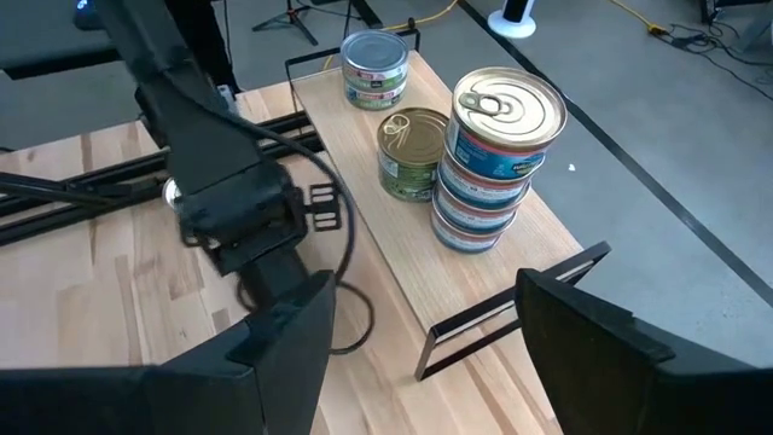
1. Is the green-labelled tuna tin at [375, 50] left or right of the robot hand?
Left
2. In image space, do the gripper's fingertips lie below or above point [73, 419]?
Above
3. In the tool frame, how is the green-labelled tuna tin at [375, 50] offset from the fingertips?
Left by 3.7 centimeters, up by 8.2 centimeters and forward by 43.8 centimeters
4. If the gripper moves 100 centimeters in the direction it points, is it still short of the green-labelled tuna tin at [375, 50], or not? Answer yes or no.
No
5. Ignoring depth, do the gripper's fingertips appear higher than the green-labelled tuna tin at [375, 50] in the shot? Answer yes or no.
No
